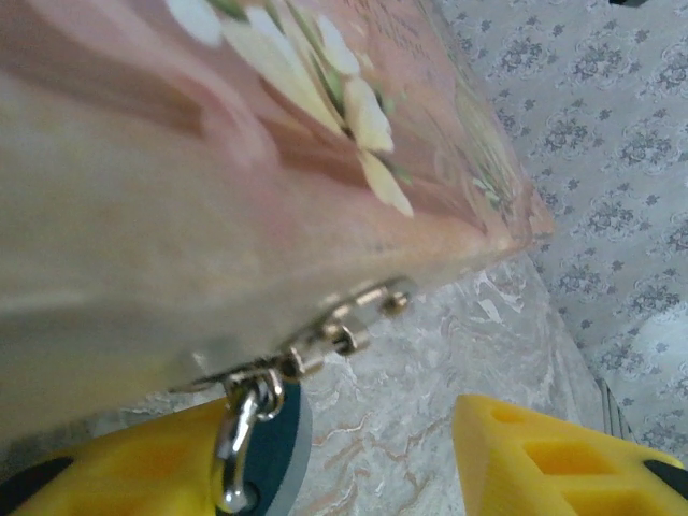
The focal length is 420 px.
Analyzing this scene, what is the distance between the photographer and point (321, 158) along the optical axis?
0.07 meters

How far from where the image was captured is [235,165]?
0.178ft

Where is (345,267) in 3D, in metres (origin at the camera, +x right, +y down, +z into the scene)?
(0.001, 0.001, 0.063)

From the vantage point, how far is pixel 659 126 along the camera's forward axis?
17.93 inches

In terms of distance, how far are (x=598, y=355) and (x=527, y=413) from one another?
54.3 centimetres

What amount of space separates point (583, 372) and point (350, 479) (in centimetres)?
44.5

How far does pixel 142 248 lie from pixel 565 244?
22.14 inches

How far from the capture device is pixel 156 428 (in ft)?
0.24

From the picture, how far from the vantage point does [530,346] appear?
372 millimetres

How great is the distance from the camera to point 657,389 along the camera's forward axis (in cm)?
50.6

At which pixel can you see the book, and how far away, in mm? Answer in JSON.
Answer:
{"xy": [214, 161], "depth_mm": 52}

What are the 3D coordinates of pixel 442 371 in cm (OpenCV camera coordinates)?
(5.4, 6.1, 22.6)

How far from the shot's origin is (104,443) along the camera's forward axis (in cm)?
6.9

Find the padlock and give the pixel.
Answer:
(253, 430)

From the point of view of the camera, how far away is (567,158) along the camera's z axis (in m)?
0.50

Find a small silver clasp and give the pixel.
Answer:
(361, 321)

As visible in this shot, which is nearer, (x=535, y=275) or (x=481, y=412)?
(x=481, y=412)

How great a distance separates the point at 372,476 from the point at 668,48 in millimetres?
533

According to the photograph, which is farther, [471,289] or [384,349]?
[471,289]

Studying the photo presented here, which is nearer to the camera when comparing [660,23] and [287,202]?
[287,202]
